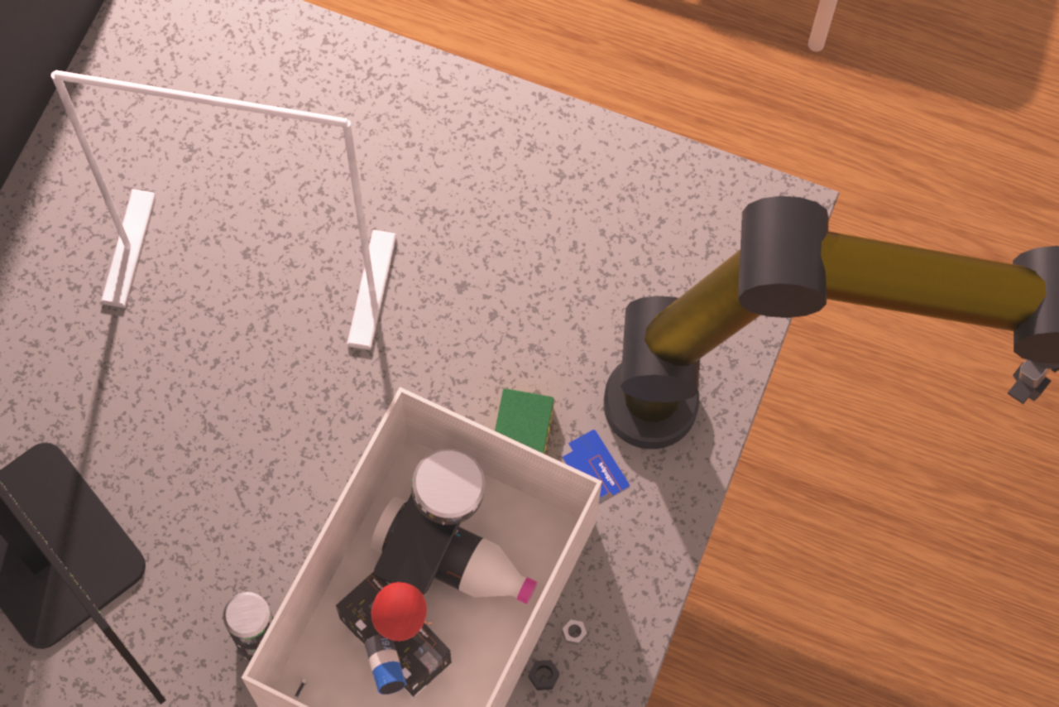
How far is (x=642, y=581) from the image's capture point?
95.56 inches

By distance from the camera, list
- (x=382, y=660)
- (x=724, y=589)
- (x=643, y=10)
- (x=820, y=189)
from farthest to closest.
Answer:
(x=643, y=10) → (x=724, y=589) → (x=820, y=189) → (x=382, y=660)

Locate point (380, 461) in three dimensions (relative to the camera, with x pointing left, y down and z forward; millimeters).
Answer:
(178, 129, 2389)

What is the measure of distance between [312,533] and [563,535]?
0.307 metres

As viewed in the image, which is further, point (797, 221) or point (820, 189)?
point (820, 189)

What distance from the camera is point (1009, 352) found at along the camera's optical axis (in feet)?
10.901

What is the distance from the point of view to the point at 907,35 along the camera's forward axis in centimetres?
353.8

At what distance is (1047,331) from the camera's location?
81.25 inches

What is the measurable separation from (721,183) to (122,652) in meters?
1.046

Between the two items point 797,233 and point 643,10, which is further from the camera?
point 643,10

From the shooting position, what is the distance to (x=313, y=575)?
2.314 meters

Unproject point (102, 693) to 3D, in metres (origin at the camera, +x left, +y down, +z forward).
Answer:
(0.505, 0.401, 2.370)

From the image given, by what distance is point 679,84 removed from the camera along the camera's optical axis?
3.497 meters

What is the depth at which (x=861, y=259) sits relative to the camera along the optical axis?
6.710 ft

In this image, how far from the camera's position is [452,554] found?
7.756ft

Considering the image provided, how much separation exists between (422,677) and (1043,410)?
55.01 inches

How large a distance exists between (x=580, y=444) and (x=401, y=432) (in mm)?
225

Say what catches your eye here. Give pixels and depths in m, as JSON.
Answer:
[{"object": "can", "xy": [247, 622], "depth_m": 2.267}]
